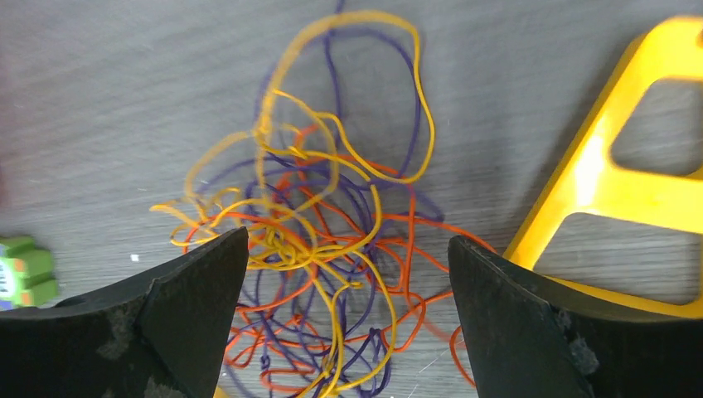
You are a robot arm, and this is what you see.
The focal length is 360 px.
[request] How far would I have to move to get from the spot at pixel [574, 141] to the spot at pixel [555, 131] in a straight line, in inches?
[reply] 0.4
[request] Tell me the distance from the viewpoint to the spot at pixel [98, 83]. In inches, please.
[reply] 8.6
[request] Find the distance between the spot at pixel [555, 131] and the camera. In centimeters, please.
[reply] 15.0
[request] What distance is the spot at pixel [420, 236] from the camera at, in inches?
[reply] 7.0
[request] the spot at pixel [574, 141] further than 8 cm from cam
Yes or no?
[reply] Yes
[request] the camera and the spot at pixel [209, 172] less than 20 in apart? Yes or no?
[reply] Yes
